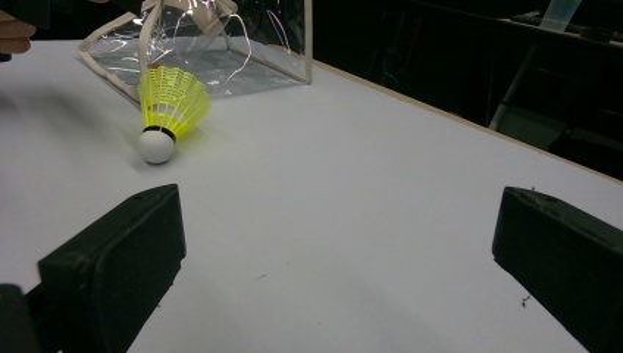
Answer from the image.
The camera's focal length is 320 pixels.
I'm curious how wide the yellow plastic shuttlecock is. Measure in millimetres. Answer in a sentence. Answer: The physical width of the yellow plastic shuttlecock comes out to 53 mm.
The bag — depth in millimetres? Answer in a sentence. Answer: From the viewpoint of this photo, the bag is 495 mm away.
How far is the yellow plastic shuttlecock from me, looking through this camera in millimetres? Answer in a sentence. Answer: Relative to the camera, the yellow plastic shuttlecock sits at a depth of 275 mm.
